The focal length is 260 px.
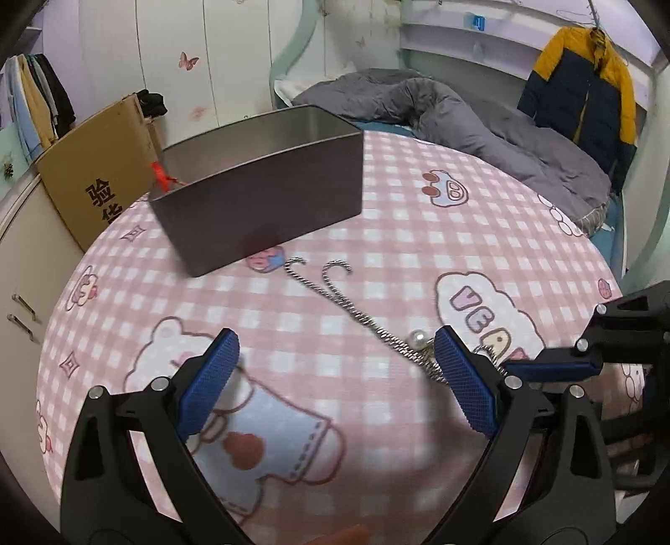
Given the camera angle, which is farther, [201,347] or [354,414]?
[201,347]

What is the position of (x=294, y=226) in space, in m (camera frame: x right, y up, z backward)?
(-0.030, 0.023, -0.177)

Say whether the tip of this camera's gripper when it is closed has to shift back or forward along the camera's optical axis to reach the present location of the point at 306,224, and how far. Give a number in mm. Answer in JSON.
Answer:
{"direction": "forward", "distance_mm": 52}

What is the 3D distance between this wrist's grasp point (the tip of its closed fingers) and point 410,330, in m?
0.04

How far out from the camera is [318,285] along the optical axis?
15.7 centimetres

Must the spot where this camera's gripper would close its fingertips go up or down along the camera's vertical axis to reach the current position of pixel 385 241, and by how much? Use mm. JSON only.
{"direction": "up", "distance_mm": 47}

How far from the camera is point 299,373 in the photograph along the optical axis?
12.1cm

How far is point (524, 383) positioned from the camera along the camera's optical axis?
0.06 m

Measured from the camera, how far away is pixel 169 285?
6.23 inches

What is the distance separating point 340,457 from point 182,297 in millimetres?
138

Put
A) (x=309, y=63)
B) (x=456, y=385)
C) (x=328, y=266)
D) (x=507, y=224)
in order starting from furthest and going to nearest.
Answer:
(x=309, y=63)
(x=507, y=224)
(x=328, y=266)
(x=456, y=385)

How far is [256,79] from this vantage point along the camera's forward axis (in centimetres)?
128.3

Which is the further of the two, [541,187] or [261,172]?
[541,187]

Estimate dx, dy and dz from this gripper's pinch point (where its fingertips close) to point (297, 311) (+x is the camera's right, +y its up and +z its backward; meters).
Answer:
(-0.022, 0.005, -0.015)

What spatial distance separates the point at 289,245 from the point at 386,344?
9.6 centimetres

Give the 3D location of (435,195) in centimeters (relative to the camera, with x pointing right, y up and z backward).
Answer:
(8.9, 5.7, -21.9)

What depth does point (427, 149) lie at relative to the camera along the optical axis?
289 mm

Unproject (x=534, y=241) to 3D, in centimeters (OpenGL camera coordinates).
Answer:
(17.5, 1.6, -18.0)

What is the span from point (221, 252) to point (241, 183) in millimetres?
51

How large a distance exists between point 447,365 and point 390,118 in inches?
48.35

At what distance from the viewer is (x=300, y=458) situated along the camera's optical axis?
3.61 inches

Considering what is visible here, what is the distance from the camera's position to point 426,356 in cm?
12.4

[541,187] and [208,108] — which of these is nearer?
[541,187]

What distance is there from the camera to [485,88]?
125.8 cm

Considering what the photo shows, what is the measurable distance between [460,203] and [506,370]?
156 mm

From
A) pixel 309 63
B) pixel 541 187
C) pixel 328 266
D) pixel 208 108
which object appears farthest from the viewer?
pixel 309 63

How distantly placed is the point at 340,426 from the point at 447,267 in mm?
119
